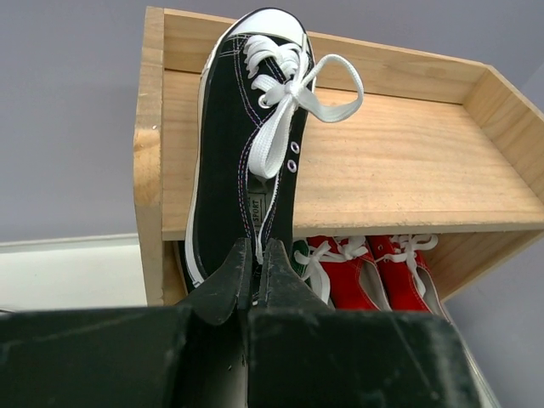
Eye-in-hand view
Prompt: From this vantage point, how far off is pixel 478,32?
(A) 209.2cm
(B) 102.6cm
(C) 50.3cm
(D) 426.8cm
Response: C

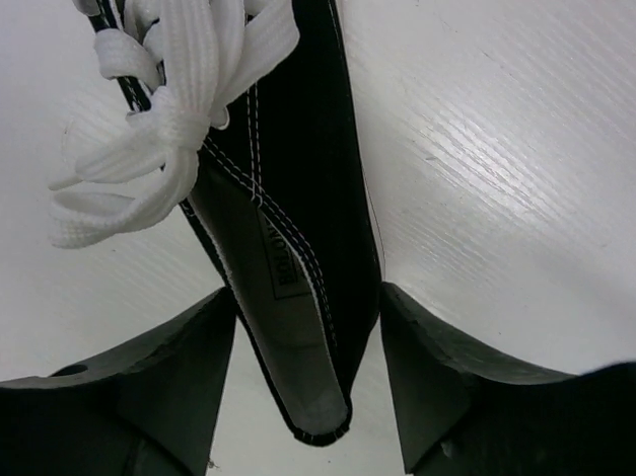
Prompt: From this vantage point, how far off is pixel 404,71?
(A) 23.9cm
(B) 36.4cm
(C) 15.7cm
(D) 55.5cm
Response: C

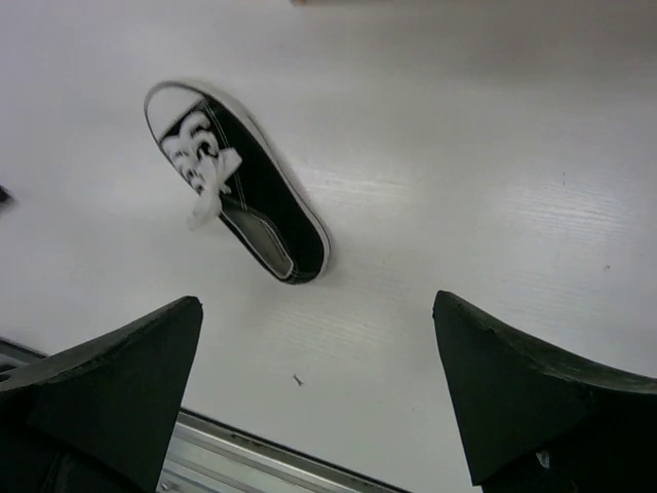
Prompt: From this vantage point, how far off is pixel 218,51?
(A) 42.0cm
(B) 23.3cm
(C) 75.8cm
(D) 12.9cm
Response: A

